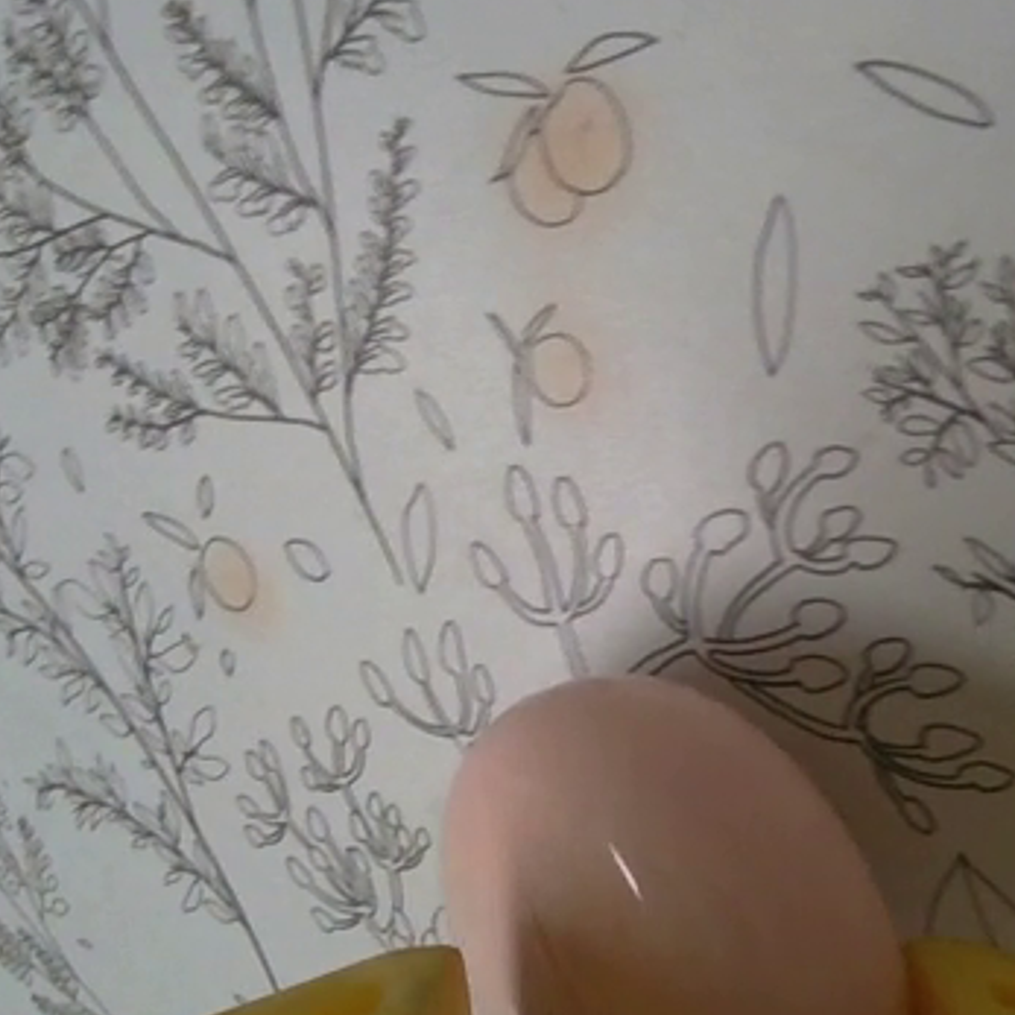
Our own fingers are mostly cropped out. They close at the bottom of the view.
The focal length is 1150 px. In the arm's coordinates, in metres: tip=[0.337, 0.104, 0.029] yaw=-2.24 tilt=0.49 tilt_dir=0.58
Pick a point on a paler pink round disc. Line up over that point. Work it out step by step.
Paler pink round disc: pixel (677, 957)
Going straight down, the gripper lands at: (684, 996)
Gap right in the picture: about 0.004 m
Gap up in the picture: about 0.011 m
Picture right, in the arm's axes = (cos(yaw), sin(yaw)) = (cos(-2.24), sin(-2.24)) = (-0.620, -0.784)
Picture up, in the arm's axes = (-sin(yaw), cos(yaw)) = (0.784, -0.620)
Move = gap right * picture right + gap up * picture up = 0.004 * (-0.620, -0.784) + 0.011 * (0.784, -0.620) = (0.006, -0.010) m
New position = tip + move = (0.337, 0.104) + (0.006, -0.010) = (0.343, 0.094) m
Distance to move = sqrt(0.006^2 + (-0.010)^2) = 0.012 m
Lined up already (within 0.02 m)? 0.012 < 0.02, so yes
